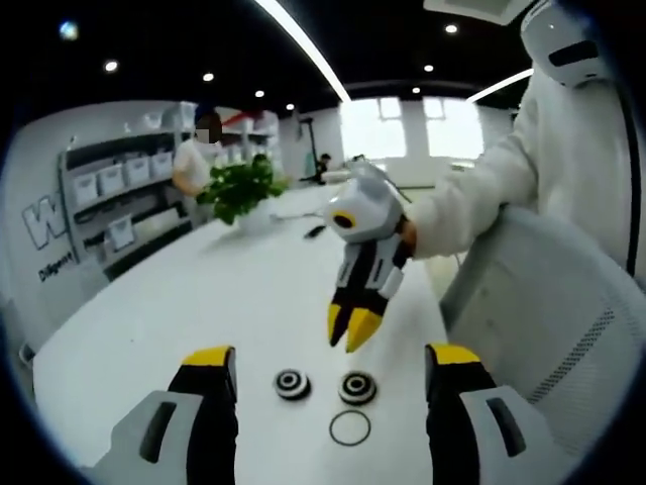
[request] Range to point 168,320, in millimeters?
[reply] The depth is 359 millimeters.
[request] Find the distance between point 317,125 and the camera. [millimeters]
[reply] 4498 millimeters from the camera.
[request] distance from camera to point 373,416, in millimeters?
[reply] I'd estimate 174 millimeters.
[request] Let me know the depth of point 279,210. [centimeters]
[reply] Maybe 117.1 centimeters.
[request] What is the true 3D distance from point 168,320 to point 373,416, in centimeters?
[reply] Roughly 44.6 centimeters.
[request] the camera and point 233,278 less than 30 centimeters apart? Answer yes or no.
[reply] no
